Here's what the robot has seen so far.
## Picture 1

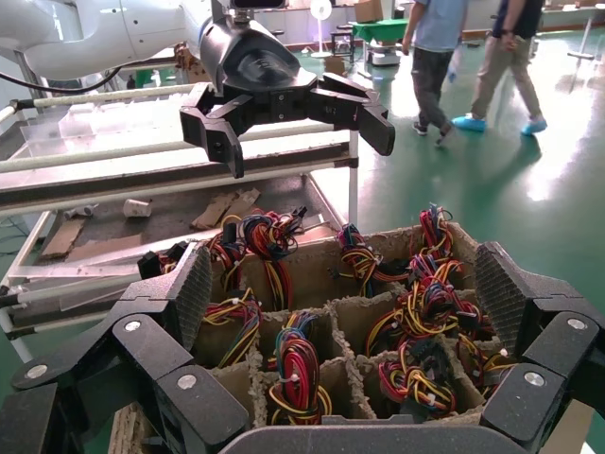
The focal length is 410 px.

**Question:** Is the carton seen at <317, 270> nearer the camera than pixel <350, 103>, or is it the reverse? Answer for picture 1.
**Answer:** Pixel <350, 103> sits closer.

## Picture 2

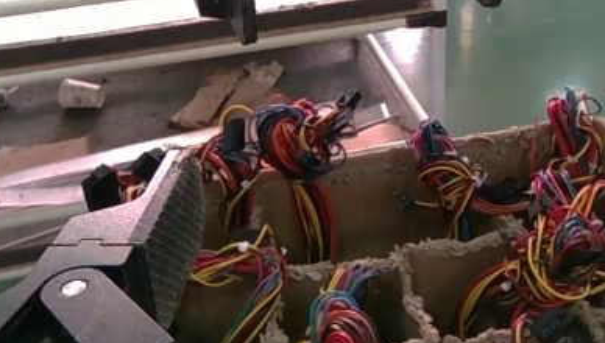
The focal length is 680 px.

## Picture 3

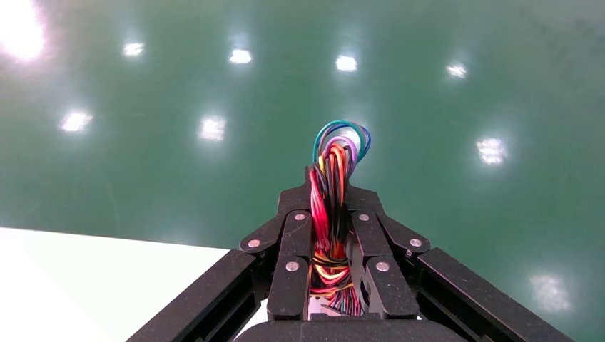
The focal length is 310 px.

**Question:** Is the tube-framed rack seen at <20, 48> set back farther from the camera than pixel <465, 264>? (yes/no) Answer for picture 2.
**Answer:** yes

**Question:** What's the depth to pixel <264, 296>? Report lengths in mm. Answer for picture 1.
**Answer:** I'd say 529 mm.

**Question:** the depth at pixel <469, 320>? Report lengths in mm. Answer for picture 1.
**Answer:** Approximately 409 mm.

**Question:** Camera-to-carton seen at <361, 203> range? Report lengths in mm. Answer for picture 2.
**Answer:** The carton seen at <361, 203> sits about 525 mm away.

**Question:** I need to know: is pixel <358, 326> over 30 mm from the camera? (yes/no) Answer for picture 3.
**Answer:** yes

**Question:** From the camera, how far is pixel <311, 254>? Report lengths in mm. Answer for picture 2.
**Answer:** Close to 534 mm.

